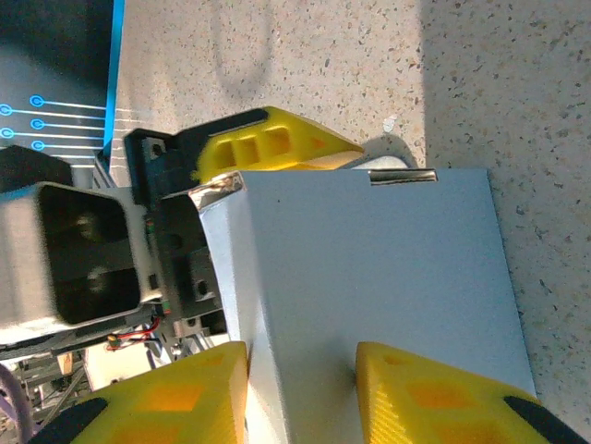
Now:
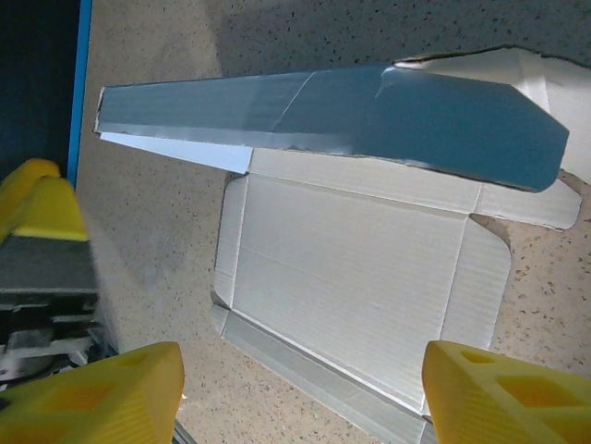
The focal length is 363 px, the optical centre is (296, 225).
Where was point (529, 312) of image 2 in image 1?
out of view
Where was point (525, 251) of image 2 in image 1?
out of view
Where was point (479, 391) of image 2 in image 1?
on the gripper
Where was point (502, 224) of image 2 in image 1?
out of view
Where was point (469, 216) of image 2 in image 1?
out of view
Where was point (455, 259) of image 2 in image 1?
out of view
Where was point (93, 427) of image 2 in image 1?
on the gripper
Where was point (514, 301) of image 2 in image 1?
out of view
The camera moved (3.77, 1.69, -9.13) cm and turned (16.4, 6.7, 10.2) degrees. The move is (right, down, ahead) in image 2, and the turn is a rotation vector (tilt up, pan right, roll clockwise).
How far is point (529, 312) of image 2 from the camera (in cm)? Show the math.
Same point in image 1: out of view, so can't triangulate
Estimated depth ≈ 19.2 cm
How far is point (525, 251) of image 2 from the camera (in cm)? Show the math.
Same point in image 1: out of view, so can't triangulate
Estimated depth ≈ 19.3 cm
